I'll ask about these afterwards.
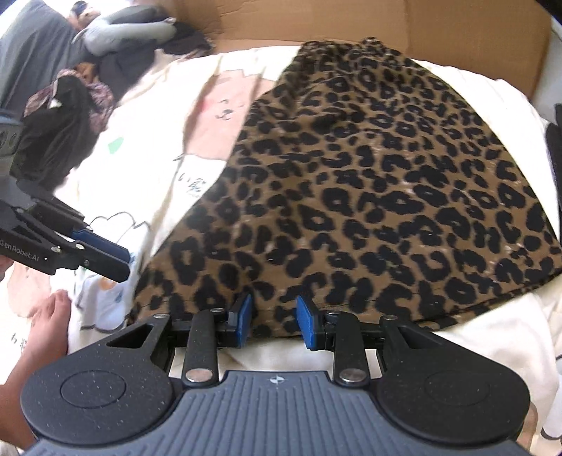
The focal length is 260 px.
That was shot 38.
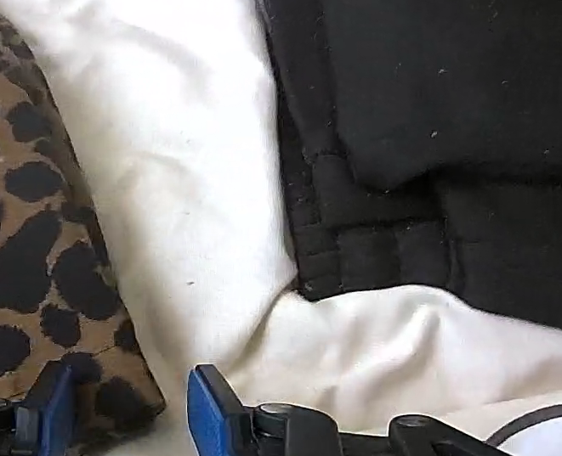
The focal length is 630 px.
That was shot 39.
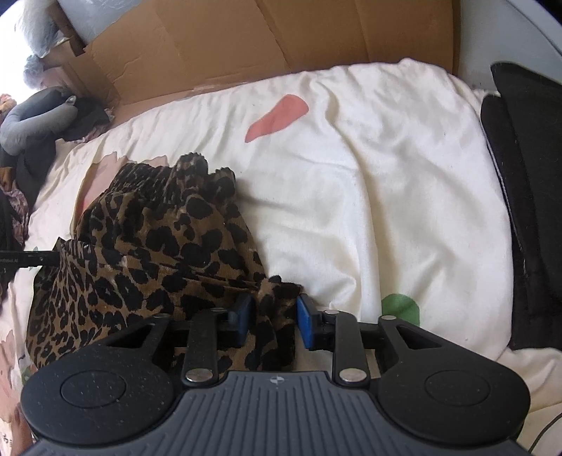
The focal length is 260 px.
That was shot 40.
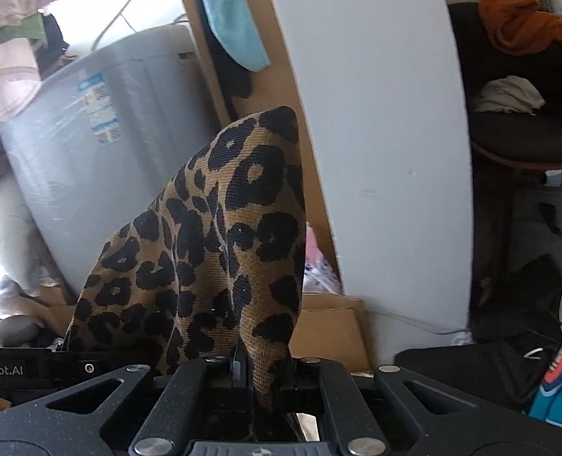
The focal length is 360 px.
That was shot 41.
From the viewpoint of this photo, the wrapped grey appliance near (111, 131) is 0.703 metres away.
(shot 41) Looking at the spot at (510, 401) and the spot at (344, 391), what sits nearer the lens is the spot at (344, 391).
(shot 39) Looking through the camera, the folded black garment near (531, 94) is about 0.204 metres away.
